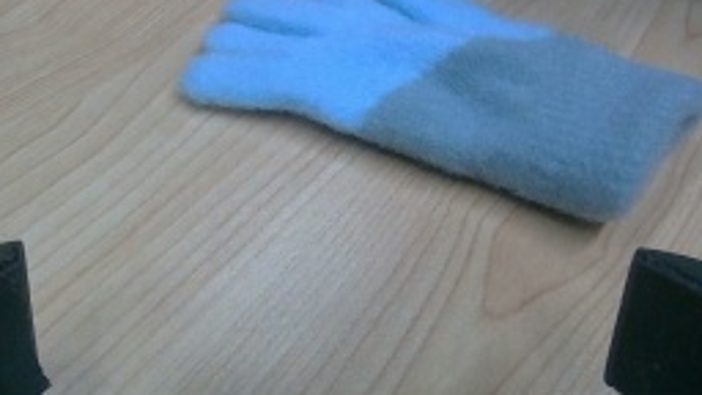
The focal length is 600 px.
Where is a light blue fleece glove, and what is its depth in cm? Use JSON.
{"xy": [481, 94], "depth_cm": 15.1}
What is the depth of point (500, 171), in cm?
14.2
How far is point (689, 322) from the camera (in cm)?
7.2
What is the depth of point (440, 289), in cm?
13.3
